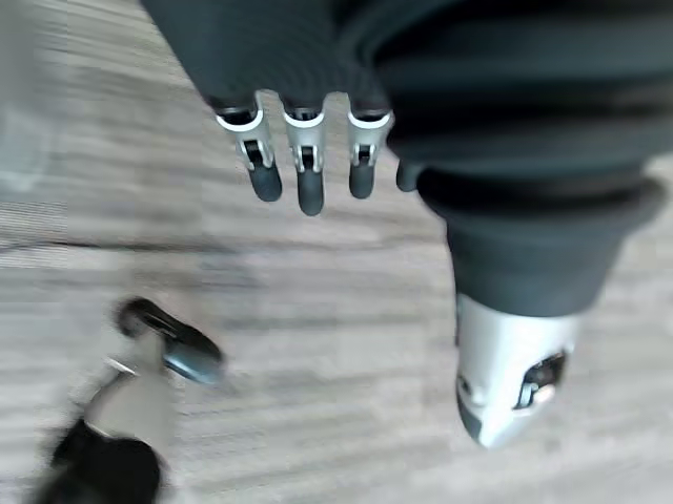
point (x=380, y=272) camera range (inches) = 26.3
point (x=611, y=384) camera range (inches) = 38.2
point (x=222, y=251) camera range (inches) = 21.7
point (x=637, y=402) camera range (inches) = 40.7
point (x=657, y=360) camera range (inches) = 42.1
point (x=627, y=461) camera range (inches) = 40.4
